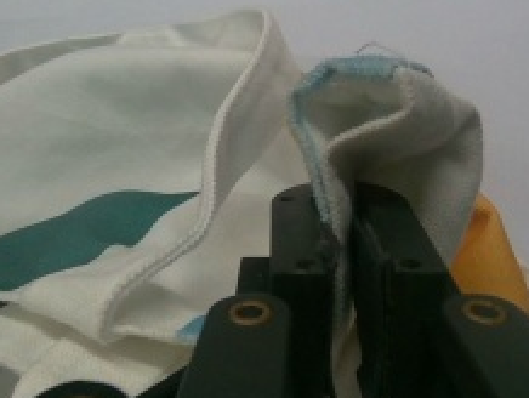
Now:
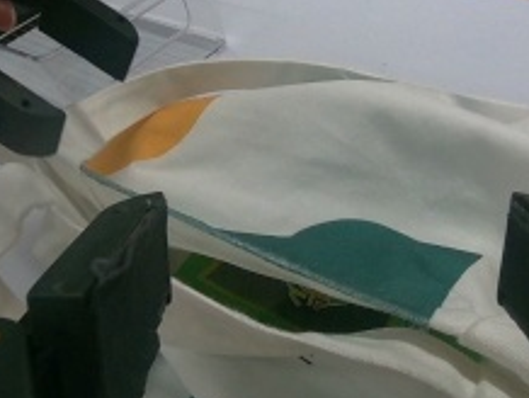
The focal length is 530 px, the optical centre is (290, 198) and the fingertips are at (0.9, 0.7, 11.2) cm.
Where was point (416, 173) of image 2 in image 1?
[149, 126]
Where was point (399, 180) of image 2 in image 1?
[137, 139]
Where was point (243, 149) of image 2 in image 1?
out of view
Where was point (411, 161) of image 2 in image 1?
[139, 115]
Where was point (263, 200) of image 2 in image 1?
[10, 206]
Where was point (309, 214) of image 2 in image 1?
[58, 205]
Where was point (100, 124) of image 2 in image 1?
out of view
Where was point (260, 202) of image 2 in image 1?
[7, 209]
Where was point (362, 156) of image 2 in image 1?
[93, 127]
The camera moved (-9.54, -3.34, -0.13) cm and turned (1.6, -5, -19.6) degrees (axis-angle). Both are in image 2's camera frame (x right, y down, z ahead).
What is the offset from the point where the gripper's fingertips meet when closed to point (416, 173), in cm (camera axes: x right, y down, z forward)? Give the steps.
In image 1: (149, 126)
Lens distortion: small
Corrected for the turn = (149, 126) rotated by (-1.6, 5, 19.6) degrees = (226, 107)
Disparity in x = 226 - 416 = -190 px
Pixels from centre = 226 - 290 = -64 px
Depth = (focal length × move right - pixels from centre × move ahead) / disparity = (530 × (-9.54) - (-64) × (-0.13)) / (-190) = (-5056.2 - 8.32) / (-190) = -5064.52 / (-190) = 26.7 cm
Right of the camera = (x - centre x) × depth / focal length = (416 - 290) × 26.7 / 530 = 6.3 cm
Down from the camera = (y - centre y) × depth / focal length = (173 - 198) × 26.7 / 530 = -1.3 cm
Offset = (right, down, depth) - fingertips = (6.3, -1.3, 26.7) - (0.9, 0.7, 11.2) = (5.4, -2.0, 15.5) cm
Between the fingers? no
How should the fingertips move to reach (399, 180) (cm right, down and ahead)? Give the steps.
In image 1: (137, 139)
Lens distortion: small
Corrected for the turn = (137, 139) rotated by (-1.6, 5, 19.6) degrees = (211, 116)
Disparity in x = 211 - 399 = -188 px
Pixels from centre = 211 - 290 = -79 px
Depth = (focal length × move right - pixels from centre × move ahead) / disparity = (530 × (-9.54) - (-79) × (-0.13)) / (-188) = (-5056.2 - 10.27) / (-188) = -5066.47 / (-188) = 26.9 cm
Right of the camera = (x - centre x) × depth / focal length = (399 - 290) × 26.9 / 530 = 5.5 cm
Down from the camera = (y - centre y) × depth / focal length = (180 - 198) × 26.9 / 530 = -0.9 cm
Offset = (right, down, depth) - fingertips = (5.5, -0.9, 26.9) - (0.9, 0.7, 11.2) = (4.6, -1.6, 15.7) cm
Between the fingers? no
